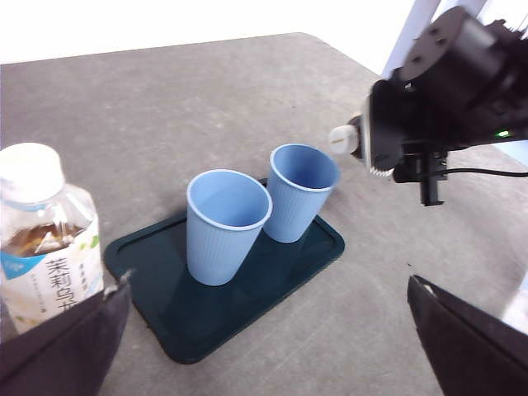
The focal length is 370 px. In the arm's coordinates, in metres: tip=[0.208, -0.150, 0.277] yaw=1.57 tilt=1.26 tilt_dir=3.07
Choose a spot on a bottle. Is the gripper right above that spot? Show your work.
Bottle: pixel (50, 251)
Spot straight below the gripper: below the picture
Offset right in the picture ≈ -0.111 m
Offset up in the picture ≈ 0.070 m
Picture right, in the arm's axes = (cos(yaw), sin(yaw)) = (cos(1.57), sin(1.57)) = (0.001, 1.000)
Picture up, in the arm's axes = (-sin(yaw), cos(yaw)) = (-1.000, 0.001)
Move = offset right × picture right + offset up × picture up = -0.111 × (0.001, 1.000) + 0.070 × (-1.000, 0.001) = (-0.070, -0.111) m
New position = tip + move = (0.208, -0.150) + (-0.070, -0.111) = (0.138, -0.261) m
Length of the move = √((-0.070)² + (-0.111)²) = 0.131 m
Lined up (within 0.02 m)? 0.131 ≥ 0.02, so no
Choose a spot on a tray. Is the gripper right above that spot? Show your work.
Tray: pixel (193, 317)
Spot straight below the gripper: below the picture
Offset right in the picture ≈ -0.033 m
Offset up in the picture ≈ 0.146 m
Picture right, in the arm's axes = (cos(yaw), sin(yaw)) = (cos(1.57), sin(1.57)) = (0.001, 1.000)
Picture up, in the arm's axes = (-sin(yaw), cos(yaw)) = (-1.000, 0.001)
Move = offset right × picture right + offset up × picture up = -0.033 × (0.001, 1.000) + 0.146 × (-1.000, 0.001) = (-0.146, -0.033) m
New position = tip + move = (0.208, -0.150) + (-0.146, -0.033) = (0.062, -0.183) m
Length of the move = √((-0.146)² + (-0.033)²) = 0.150 m
Lined up (within 0.02 m)? 0.150 ≥ 0.02, so no
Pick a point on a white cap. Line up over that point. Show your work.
White cap: pixel (31, 176)
Spot straight below the gripper: below the picture
Offset right in the picture ≈ -0.117 m
Offset up in the picture ≈ 0.080 m
Picture right, in the arm's axes = (cos(yaw), sin(yaw)) = (cos(1.57), sin(1.57)) = (0.001, 1.000)
Picture up, in the arm's axes = (-sin(yaw), cos(yaw)) = (-1.000, 0.001)
Move = offset right × picture right + offset up × picture up = -0.117 × (0.001, 1.000) + 0.080 × (-1.000, 0.001) = (-0.080, -0.117) m
New position = tip + move = (0.208, -0.150) + (-0.080, -0.117) = (0.128, -0.267) m
Length of the move = √((-0.080)² + (-0.117)²) = 0.142 m
Already lined up (within 0.02 m)? 0.142 ≥ 0.02, so no
